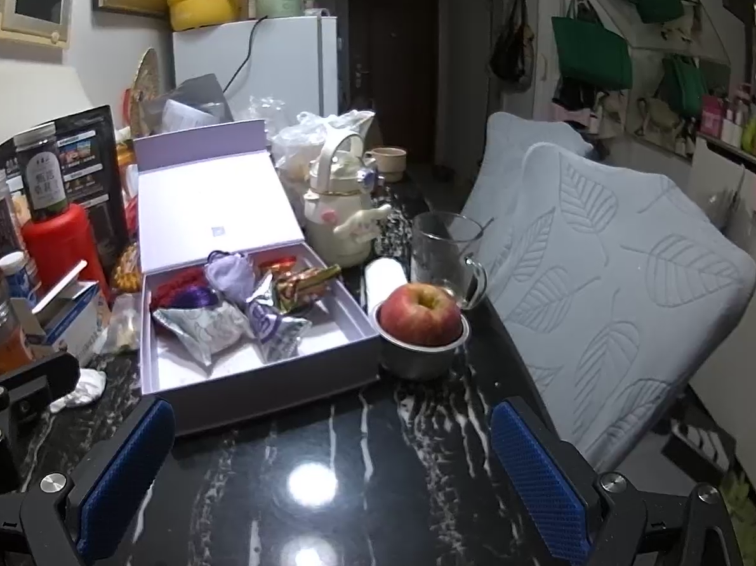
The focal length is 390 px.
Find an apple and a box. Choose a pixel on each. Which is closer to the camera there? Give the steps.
Apple: pixel (421, 312), depth ~ 34.4 cm
Box: pixel (212, 192), depth ~ 55.9 cm
Comparison: 34.4 < 55.9
Closer to the camera: apple
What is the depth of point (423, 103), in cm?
358.8
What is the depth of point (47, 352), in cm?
33.9
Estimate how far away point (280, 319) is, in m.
0.392
